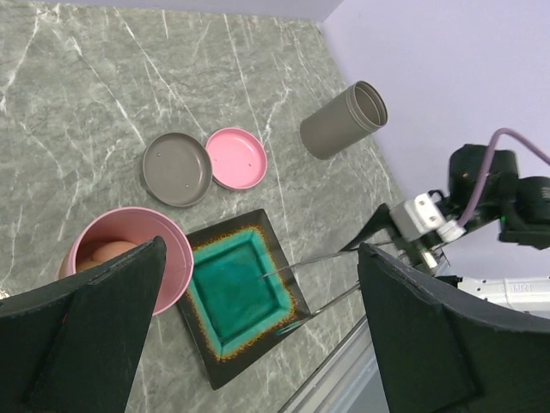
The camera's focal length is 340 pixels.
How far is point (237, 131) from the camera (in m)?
0.604
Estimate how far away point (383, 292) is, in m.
0.114
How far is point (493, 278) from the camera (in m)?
0.902
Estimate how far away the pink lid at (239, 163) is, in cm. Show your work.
Actual size ≈ 11.2 cm
Edge pixels: (229, 128), (246, 188)
Apparent size = √((246 - 229)² + (188 - 128)²) = 62 px
Depth = focal length × actual size / apparent size = 340 × 11.2 / 62 = 61.4 cm
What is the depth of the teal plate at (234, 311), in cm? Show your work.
Actual size ≈ 20.7 cm
Edge pixels: (209, 227), (263, 355)
Apparent size = √((263 - 209)² + (355 - 227)²) = 139 px
Depth = focal length × actual size / apparent size = 340 × 20.7 / 139 = 50.6 cm
